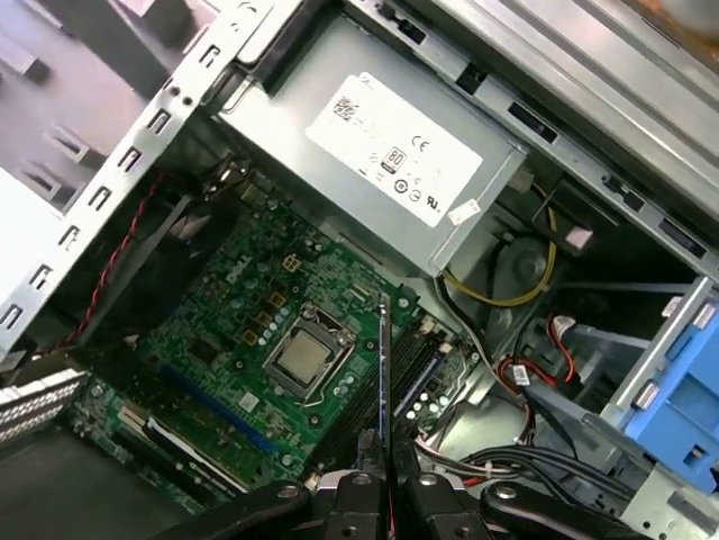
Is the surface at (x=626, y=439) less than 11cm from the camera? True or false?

False

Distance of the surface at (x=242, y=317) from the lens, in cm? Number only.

35.6

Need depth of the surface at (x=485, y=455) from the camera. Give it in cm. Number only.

31.5

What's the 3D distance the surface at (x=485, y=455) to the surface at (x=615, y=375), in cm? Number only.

12.3

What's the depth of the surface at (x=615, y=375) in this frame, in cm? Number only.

34.2

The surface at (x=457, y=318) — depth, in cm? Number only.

35.9

